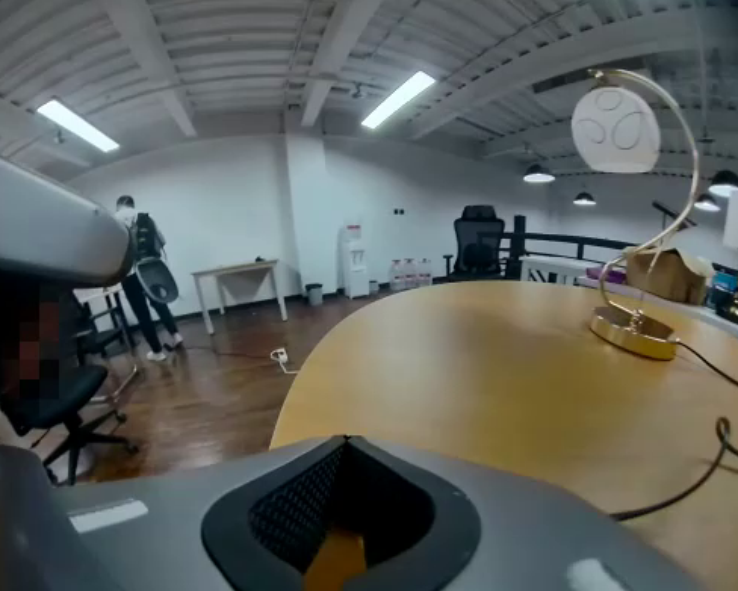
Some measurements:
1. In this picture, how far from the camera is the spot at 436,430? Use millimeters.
141 millimeters
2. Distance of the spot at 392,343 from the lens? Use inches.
10.9 inches
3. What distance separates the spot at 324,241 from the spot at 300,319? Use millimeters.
1353 millimeters
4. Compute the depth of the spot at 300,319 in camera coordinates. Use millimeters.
2710 millimeters
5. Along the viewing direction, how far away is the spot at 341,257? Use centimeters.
365.0 centimeters
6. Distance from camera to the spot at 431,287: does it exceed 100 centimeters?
no
